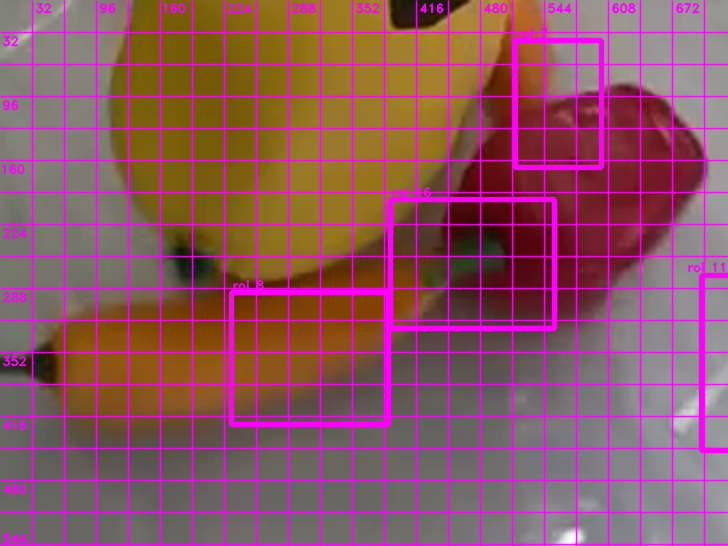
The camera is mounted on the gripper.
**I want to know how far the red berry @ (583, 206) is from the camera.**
13.7 cm

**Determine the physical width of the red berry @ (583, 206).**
2.6 cm

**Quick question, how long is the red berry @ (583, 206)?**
3.8 cm

